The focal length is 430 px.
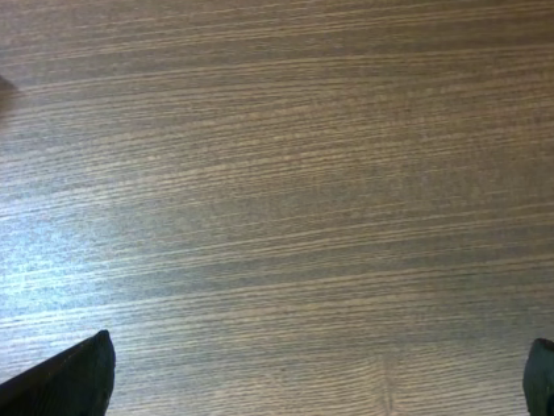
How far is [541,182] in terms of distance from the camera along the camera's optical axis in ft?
0.731

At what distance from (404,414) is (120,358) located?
0.516 feet

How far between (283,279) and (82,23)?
7.65 inches

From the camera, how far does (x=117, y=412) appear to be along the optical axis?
0.242m

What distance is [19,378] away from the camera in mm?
77

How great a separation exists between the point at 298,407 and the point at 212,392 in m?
0.047

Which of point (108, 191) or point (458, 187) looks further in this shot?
point (108, 191)

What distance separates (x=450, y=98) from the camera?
9.18 inches

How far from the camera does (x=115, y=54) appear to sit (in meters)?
0.261

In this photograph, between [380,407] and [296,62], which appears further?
[296,62]

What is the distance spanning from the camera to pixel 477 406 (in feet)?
0.712

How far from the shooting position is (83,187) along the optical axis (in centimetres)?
25.6

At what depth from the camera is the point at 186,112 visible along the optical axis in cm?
25.2

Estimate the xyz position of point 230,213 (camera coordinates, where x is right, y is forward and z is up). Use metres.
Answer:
(-0.025, 0.243, -0.003)

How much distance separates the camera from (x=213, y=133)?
0.249 m

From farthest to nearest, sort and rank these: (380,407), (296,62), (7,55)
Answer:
(7,55)
(296,62)
(380,407)

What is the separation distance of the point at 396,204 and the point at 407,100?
60 millimetres

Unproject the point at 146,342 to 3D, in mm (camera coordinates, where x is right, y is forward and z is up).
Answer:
(-71, 243, -74)

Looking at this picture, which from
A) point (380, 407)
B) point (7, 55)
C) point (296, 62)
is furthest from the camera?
point (7, 55)

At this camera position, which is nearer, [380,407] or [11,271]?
[380,407]

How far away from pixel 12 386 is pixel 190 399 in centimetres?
18.0

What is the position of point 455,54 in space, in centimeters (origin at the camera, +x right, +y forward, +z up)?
(10.3, 23.5, 8.9)

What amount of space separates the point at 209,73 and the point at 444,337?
19.9 centimetres
